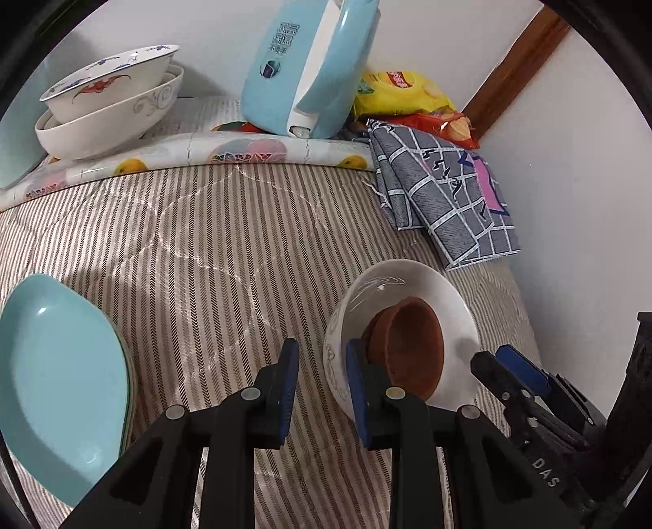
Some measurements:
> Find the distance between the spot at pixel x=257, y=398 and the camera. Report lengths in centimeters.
Maybe 7.5 centimeters.
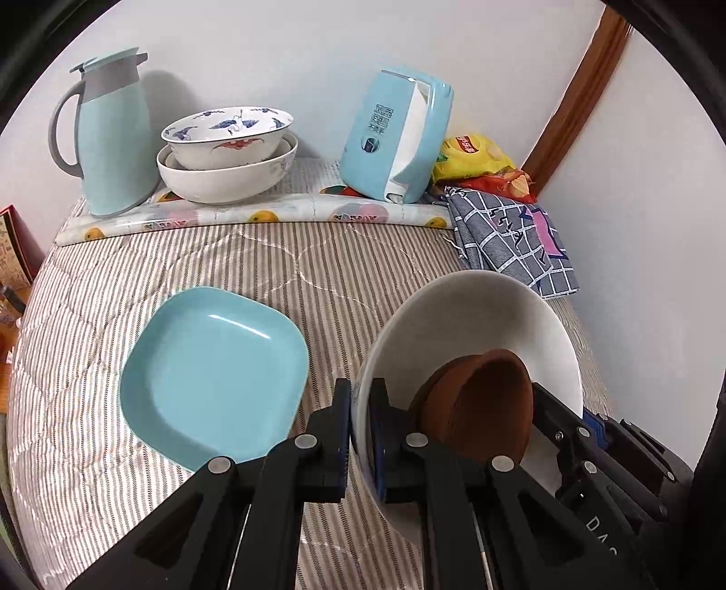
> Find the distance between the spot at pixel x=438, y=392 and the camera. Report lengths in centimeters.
Maybe 9.4 centimeters.
